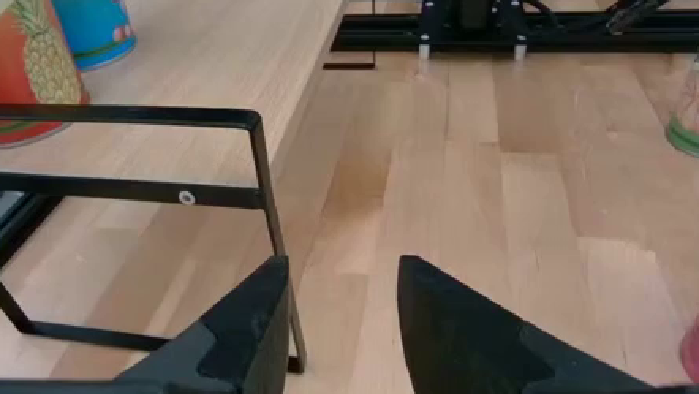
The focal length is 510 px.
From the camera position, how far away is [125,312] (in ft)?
1.143

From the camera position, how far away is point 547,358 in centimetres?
6.7

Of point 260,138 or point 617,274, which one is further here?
point 617,274

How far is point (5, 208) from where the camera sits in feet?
1.342

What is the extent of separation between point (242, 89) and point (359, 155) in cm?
21.7

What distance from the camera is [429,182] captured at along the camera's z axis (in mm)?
450

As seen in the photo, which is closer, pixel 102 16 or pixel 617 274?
pixel 102 16

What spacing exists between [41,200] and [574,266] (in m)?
0.436

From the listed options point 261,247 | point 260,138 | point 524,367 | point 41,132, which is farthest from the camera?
point 261,247

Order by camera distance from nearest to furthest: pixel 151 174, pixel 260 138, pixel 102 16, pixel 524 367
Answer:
1. pixel 524 367
2. pixel 260 138
3. pixel 151 174
4. pixel 102 16

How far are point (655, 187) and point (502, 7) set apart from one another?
0.293 m

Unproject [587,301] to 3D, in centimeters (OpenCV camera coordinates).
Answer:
(15.2, 6.7, 34.8)

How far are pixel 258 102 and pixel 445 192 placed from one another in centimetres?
21.8

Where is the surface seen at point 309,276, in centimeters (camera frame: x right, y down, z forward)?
(-3.0, 5.7, 37.3)

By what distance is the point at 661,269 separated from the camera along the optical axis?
14.52 inches

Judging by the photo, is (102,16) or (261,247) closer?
(102,16)

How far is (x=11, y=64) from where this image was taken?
9.00 inches

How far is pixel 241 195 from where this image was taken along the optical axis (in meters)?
0.211

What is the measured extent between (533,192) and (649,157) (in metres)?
0.114

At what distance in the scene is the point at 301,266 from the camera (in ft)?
1.246

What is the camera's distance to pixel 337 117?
1.773ft

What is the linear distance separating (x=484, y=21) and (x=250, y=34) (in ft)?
1.177

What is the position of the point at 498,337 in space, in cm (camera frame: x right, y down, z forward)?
(2.0, 1.9, 7.3)
